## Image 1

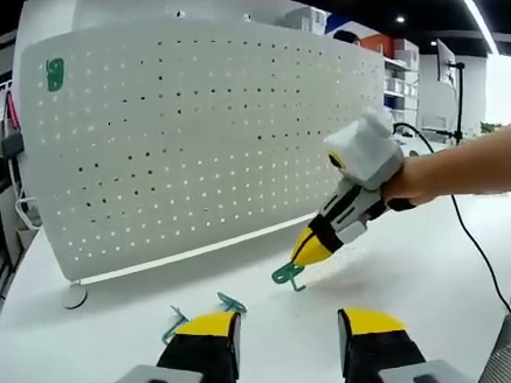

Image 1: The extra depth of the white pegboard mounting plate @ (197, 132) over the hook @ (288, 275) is 5.2 cm.
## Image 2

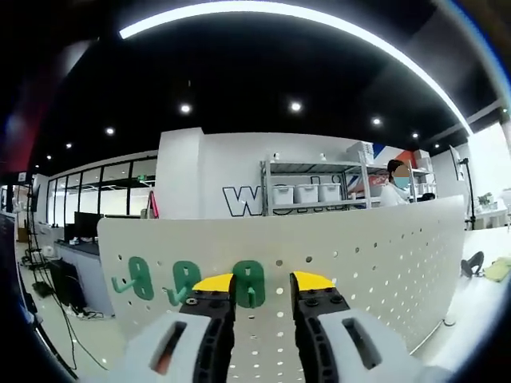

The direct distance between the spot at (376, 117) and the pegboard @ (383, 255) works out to 355.2 cm.
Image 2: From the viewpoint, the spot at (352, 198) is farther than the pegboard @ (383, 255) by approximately 206.3 cm.
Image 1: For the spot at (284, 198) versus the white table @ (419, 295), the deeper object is the spot at (284, 198).
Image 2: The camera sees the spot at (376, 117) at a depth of 246.5 cm.
